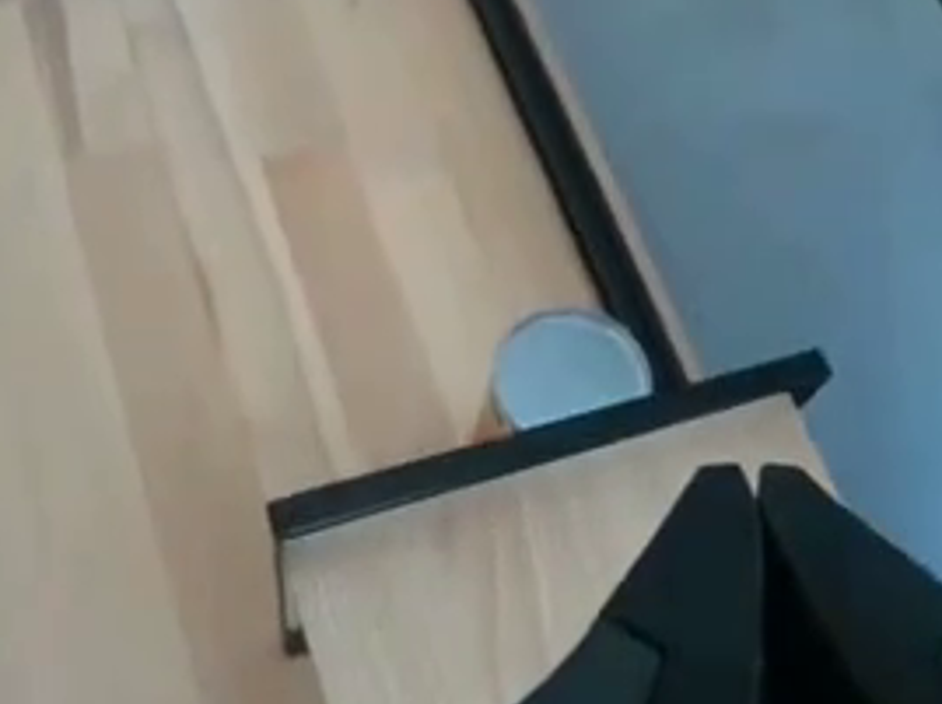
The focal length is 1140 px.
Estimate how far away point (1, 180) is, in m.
0.56
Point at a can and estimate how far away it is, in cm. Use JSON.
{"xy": [569, 359], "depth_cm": 48.4}
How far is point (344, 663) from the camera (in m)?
0.36
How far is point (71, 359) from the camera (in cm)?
53.0
